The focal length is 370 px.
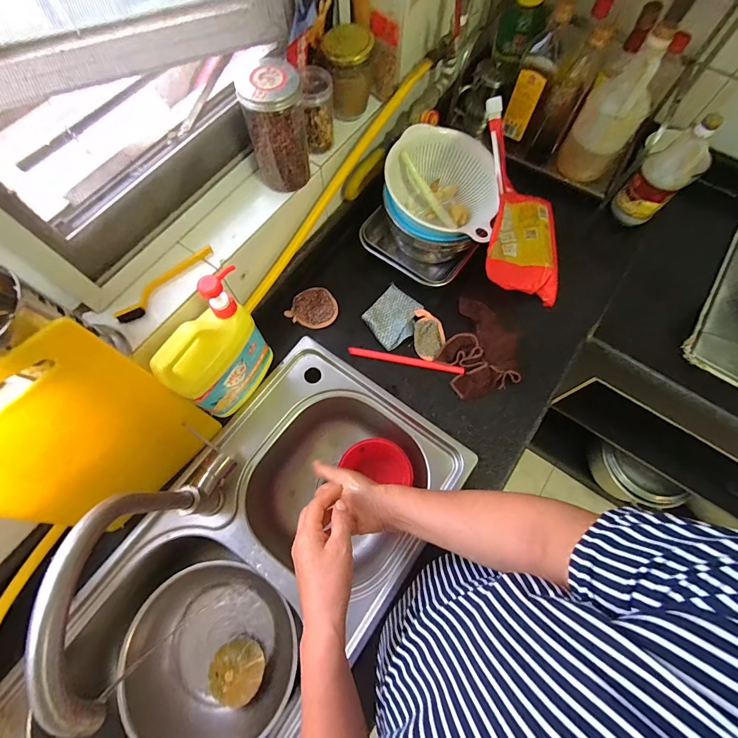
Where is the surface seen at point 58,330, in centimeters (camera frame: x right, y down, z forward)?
(-30.7, -3.8, 36.3)

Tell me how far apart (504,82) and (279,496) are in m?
0.959

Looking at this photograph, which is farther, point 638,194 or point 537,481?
point 537,481

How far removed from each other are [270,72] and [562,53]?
1.854 feet

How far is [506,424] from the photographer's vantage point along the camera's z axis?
2.117 ft

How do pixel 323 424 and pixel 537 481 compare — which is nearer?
pixel 323 424

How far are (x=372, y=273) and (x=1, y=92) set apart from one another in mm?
650

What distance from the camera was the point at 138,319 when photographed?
0.515 meters

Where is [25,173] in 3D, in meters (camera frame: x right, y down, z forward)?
(-0.558, -0.318, 0.594)

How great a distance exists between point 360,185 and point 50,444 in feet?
2.062

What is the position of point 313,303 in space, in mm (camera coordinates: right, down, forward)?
(-108, -128, 713)

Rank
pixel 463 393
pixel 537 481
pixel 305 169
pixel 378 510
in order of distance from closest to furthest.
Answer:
1. pixel 378 510
2. pixel 305 169
3. pixel 463 393
4. pixel 537 481

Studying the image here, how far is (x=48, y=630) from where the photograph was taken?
0.906ft

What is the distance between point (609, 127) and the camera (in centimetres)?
68.9

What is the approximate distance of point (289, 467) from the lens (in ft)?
2.473

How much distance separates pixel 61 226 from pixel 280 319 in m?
0.333

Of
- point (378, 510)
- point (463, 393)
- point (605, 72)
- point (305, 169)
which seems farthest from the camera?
point (605, 72)

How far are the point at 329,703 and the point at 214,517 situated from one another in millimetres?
364

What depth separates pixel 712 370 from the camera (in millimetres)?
668

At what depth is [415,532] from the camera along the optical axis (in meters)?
0.465

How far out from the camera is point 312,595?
1.222 feet

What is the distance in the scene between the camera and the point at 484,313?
68.2 centimetres

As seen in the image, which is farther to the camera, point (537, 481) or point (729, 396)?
point (537, 481)
